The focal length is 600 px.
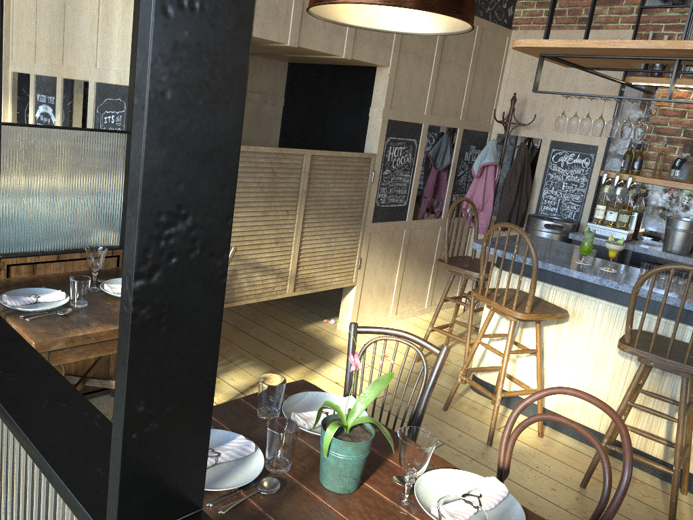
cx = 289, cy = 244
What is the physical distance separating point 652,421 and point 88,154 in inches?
125

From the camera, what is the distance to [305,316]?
4893 millimetres

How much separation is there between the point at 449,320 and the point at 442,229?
0.81 meters

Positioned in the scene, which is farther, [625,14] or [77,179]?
[625,14]

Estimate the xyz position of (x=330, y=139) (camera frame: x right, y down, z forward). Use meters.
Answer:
(0.41, -1.06, 5.98)

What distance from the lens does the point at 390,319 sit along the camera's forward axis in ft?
16.3

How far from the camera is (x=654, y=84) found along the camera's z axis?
438 centimetres

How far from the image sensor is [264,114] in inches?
192

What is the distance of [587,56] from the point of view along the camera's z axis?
337 centimetres

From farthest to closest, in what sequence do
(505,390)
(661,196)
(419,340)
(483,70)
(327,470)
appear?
(483,70) → (661,196) → (505,390) → (419,340) → (327,470)

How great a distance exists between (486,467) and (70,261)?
7.64 feet

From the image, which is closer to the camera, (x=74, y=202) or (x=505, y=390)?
(x=74, y=202)

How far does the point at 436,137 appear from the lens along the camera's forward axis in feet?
15.7

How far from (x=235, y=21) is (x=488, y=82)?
531cm

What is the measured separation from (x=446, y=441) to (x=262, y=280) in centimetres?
147

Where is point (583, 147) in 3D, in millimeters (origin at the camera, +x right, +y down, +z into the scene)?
(2362, -783, 4799)

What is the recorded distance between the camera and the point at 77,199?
2.90 meters

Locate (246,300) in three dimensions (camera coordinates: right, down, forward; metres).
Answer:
(-0.28, 0.36, 3.78)

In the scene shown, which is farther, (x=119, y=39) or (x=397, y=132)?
(x=397, y=132)

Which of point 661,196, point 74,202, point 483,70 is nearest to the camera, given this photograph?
point 74,202

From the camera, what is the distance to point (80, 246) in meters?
2.97

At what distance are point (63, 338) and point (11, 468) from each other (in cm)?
186

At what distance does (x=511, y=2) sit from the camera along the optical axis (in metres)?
5.07
